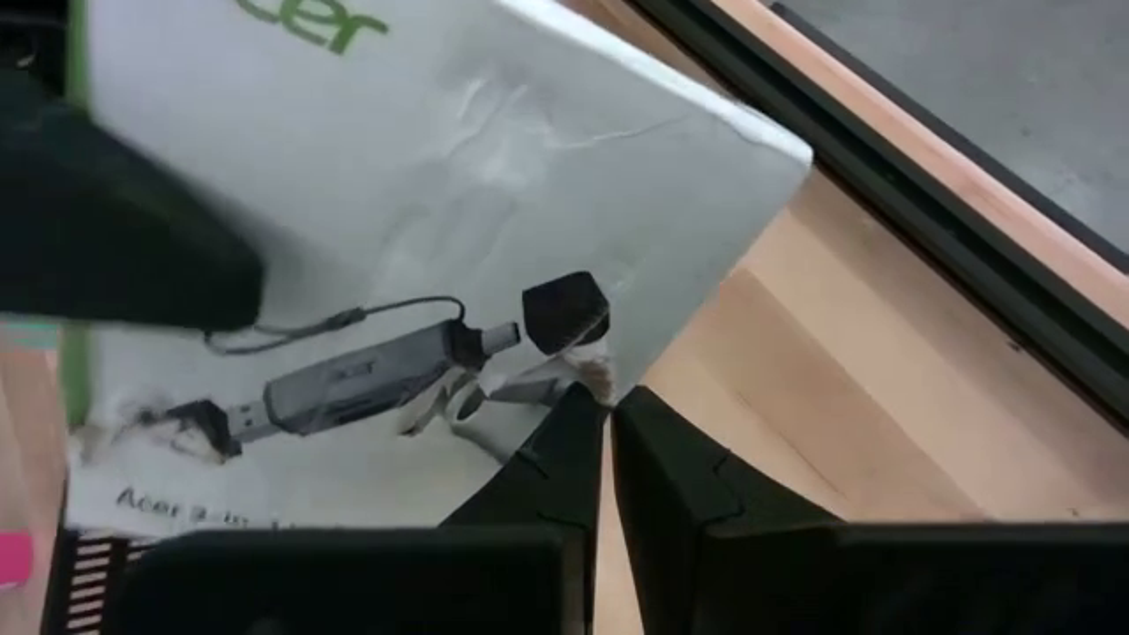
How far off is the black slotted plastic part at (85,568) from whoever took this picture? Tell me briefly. The depth is 29.2 cm.
